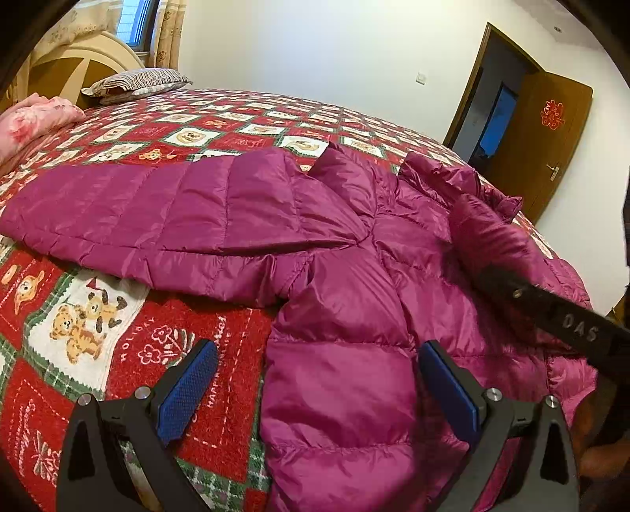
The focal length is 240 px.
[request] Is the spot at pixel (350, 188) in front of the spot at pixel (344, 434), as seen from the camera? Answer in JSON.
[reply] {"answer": false}
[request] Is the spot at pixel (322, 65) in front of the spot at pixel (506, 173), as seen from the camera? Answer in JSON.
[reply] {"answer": true}
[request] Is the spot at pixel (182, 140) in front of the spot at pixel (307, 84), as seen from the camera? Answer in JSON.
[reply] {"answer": true}
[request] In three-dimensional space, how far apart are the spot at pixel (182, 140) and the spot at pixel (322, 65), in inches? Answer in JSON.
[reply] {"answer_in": 74.4}
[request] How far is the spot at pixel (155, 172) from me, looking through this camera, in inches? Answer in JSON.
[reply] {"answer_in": 6.9}
